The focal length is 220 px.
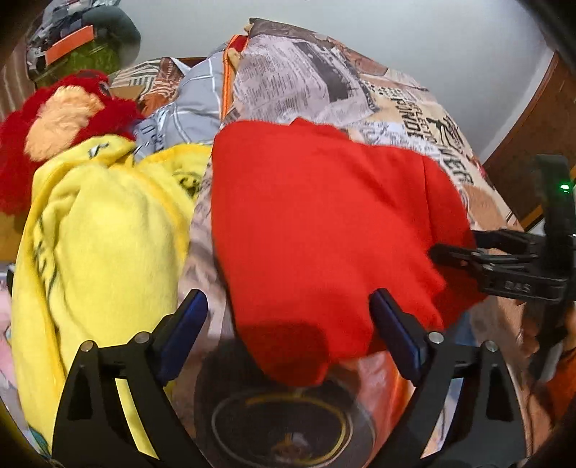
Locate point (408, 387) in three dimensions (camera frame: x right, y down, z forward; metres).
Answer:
(0.107, 0.138, 0.138)

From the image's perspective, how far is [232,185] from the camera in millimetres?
143

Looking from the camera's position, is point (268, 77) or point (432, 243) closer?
point (432, 243)

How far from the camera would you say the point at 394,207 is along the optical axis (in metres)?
0.174

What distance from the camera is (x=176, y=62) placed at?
491mm

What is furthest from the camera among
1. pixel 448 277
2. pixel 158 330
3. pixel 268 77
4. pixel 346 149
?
pixel 268 77

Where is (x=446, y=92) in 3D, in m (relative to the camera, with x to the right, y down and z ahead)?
(1.149, -1.010, 1.038)

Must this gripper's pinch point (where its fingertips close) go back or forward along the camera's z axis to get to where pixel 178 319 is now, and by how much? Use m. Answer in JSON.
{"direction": "back", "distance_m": 0.049}

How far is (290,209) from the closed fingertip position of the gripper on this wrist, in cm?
4.8

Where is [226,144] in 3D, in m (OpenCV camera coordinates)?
(-0.051, -0.074, 0.171)

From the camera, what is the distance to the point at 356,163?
0.592ft

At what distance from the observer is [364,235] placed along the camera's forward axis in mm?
138

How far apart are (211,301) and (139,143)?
10.48 inches

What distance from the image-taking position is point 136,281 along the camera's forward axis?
112 mm

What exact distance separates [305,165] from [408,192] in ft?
0.334

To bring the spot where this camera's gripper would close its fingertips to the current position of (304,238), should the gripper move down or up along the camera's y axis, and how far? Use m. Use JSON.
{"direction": "up", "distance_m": 0.031}

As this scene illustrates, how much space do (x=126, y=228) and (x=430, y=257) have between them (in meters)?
0.236

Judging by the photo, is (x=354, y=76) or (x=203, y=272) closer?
(x=203, y=272)

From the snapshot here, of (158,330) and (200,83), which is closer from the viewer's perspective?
(158,330)

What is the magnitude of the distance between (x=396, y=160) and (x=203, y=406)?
0.833 feet

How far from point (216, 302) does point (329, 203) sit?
10.3cm

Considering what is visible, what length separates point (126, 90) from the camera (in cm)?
36.5

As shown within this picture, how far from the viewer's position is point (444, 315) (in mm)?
135

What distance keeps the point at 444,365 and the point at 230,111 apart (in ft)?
1.195

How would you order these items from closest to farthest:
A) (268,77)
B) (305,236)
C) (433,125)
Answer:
(305,236), (268,77), (433,125)

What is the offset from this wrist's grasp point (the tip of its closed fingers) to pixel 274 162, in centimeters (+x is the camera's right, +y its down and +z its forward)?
(-0.9, -8.5, 2.3)

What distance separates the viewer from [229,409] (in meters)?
0.098
